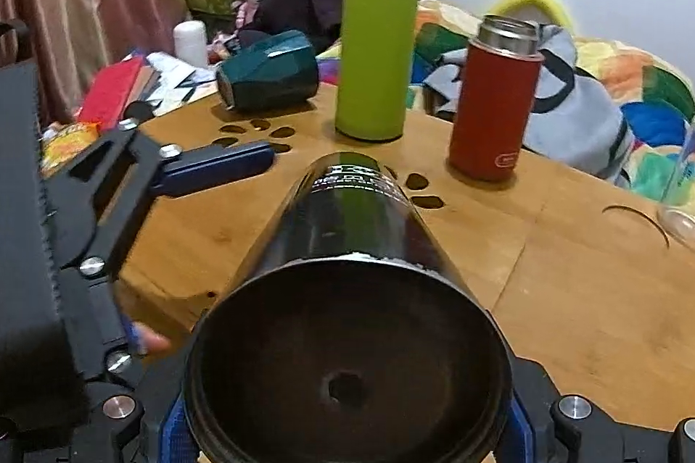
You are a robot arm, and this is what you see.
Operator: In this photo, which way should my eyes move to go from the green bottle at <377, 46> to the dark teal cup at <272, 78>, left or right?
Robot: left
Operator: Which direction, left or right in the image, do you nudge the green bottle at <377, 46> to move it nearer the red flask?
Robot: right
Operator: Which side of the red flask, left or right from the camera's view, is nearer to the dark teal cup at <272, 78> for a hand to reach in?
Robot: left
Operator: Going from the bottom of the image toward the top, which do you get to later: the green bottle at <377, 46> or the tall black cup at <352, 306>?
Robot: the green bottle
